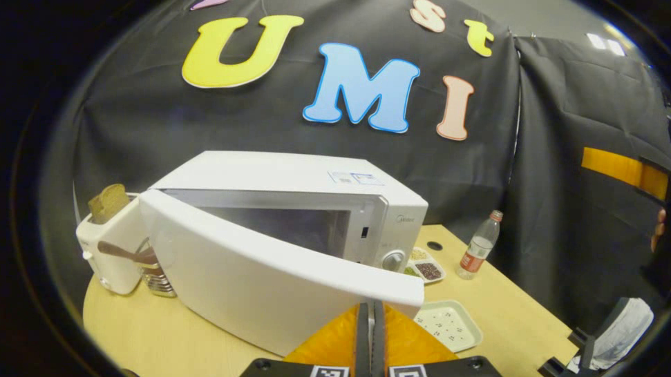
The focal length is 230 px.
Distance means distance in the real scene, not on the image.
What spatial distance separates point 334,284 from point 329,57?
69.2 cm

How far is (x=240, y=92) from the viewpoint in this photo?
0.54 metres

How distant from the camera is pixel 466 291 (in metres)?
0.45

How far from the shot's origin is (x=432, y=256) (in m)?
0.62

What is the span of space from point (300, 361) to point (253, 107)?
0.65 meters

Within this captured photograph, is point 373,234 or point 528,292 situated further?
point 528,292

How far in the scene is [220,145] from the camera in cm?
56.5

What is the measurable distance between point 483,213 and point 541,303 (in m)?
0.62

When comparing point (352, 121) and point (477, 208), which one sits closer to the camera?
point (352, 121)

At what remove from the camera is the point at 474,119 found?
0.75 metres

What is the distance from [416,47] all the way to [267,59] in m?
0.51

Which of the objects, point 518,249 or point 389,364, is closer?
point 389,364

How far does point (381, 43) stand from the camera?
0.59 m

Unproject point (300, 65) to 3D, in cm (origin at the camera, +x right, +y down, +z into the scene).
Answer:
(-11.9, -41.8, 56.6)

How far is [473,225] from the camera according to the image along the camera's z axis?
2.854ft

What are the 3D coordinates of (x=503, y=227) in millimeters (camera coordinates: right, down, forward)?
(786, 195, 808)

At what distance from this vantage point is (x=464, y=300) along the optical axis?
42.2 centimetres
